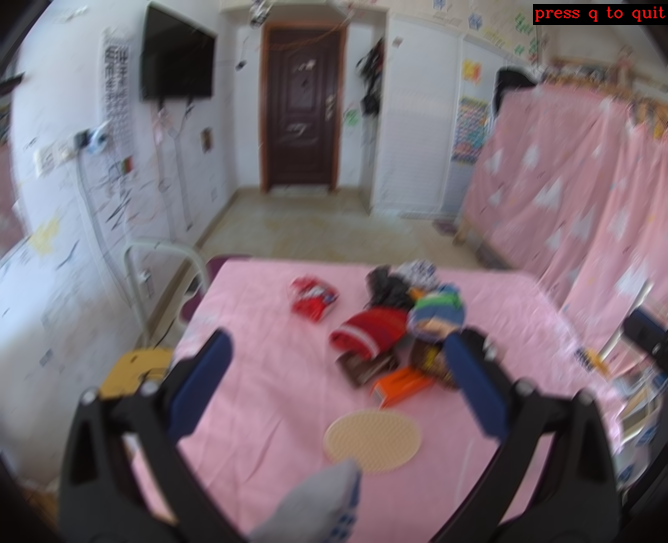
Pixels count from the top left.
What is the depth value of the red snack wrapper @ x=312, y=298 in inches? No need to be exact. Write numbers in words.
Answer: Twelve inches.
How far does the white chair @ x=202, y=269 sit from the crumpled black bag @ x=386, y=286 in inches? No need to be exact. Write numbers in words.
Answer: Fourteen inches.
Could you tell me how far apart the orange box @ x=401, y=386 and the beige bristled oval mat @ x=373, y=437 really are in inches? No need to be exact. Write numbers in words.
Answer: Two inches.
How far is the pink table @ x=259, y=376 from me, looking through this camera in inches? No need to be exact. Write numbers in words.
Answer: Nine inches.
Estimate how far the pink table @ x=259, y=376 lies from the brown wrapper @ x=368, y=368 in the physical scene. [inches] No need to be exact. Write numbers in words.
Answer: Four inches.
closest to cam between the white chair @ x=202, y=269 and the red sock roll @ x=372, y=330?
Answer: The red sock roll.
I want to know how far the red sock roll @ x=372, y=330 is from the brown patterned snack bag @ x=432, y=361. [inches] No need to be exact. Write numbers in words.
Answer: Three inches.
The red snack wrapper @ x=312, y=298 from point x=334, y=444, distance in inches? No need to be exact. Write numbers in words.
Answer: Seven inches.
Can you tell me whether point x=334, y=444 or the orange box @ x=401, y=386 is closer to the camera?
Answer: Point x=334, y=444.
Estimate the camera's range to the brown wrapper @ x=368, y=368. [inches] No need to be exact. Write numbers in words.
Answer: Nine inches.
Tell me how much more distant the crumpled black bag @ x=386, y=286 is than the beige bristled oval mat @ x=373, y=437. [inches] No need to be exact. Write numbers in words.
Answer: Five inches.
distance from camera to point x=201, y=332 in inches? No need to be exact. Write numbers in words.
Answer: Eleven inches.
